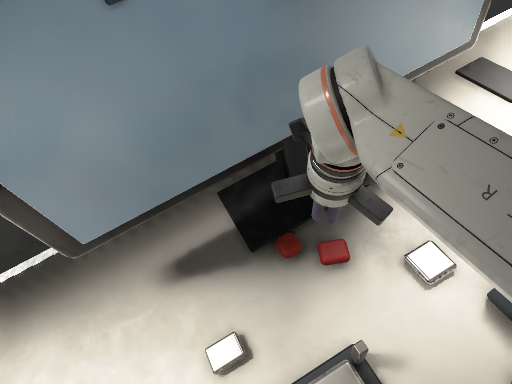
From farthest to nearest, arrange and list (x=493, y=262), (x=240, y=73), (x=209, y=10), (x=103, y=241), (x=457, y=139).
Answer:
(x=103, y=241) > (x=240, y=73) > (x=209, y=10) > (x=457, y=139) > (x=493, y=262)

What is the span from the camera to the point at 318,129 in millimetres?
264

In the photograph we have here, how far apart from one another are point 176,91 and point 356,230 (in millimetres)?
427

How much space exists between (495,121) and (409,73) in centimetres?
28.8

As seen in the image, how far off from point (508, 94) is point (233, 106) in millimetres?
692

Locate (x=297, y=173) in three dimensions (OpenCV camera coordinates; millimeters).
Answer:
(83, -37, 643)

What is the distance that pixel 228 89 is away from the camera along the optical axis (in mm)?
426

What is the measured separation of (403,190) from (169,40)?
287mm

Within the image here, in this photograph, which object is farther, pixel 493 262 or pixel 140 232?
pixel 140 232

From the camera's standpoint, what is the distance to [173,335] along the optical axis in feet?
1.898

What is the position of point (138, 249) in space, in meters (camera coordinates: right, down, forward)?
(-0.257, 0.126, 0.701)

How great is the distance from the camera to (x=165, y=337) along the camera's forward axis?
579mm

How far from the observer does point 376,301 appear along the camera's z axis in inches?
21.53

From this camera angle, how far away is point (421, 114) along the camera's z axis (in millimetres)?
221

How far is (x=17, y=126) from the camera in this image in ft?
1.105

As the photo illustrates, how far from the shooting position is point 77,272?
696mm

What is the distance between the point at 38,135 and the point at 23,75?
0.224 ft

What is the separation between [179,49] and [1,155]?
0.226m

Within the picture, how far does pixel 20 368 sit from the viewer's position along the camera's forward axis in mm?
596

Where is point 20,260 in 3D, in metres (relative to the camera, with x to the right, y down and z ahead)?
(-0.571, 0.166, 0.778)

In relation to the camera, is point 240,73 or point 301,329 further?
point 301,329

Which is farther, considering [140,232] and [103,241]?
[140,232]

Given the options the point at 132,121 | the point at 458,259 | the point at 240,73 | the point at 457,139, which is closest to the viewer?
the point at 457,139
